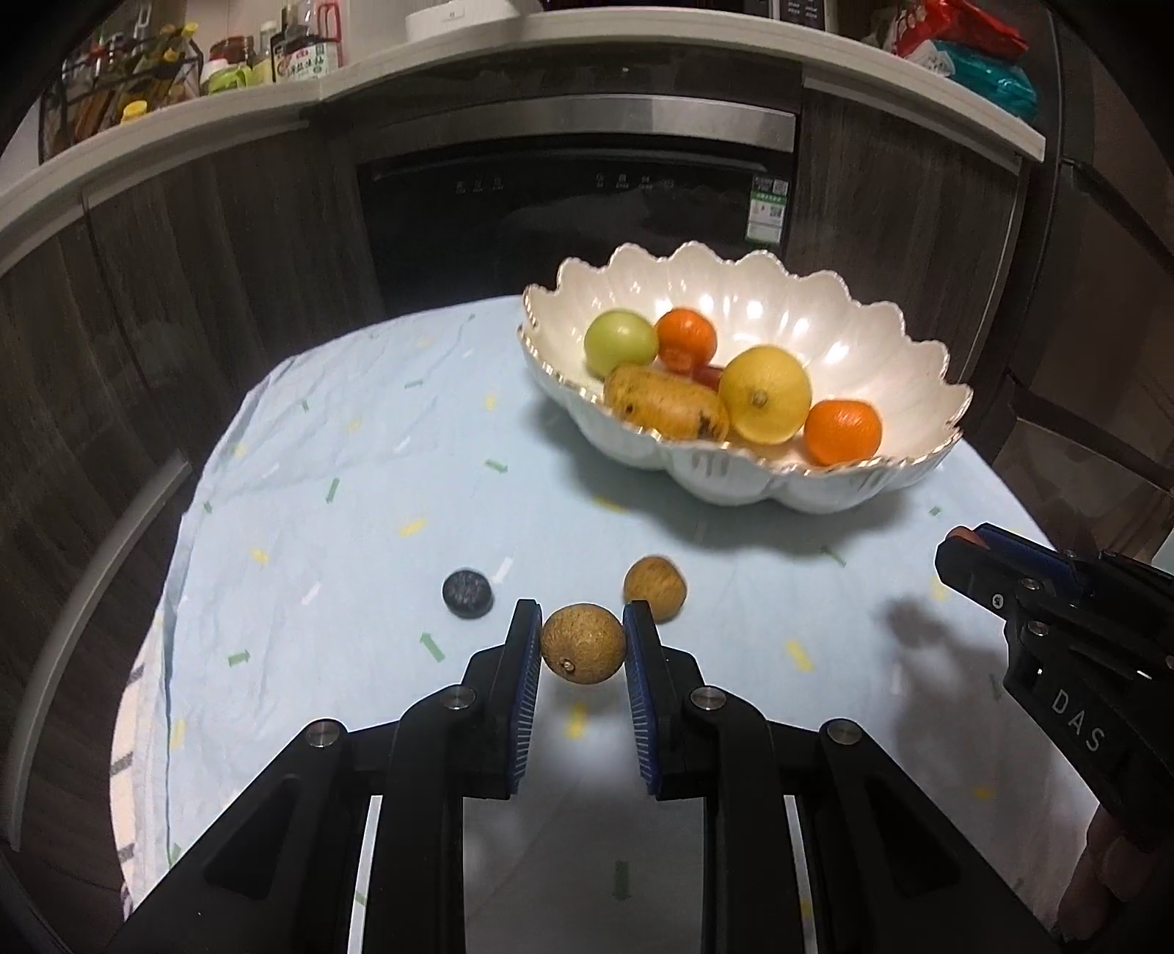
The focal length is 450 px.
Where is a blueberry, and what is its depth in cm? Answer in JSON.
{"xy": [467, 591], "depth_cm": 18.1}
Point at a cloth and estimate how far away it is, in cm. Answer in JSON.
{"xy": [401, 455], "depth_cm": 25.5}
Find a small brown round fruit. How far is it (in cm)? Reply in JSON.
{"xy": [585, 647], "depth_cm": 10.2}
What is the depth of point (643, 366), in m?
0.242
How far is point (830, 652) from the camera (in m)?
0.165
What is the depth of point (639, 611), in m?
0.113
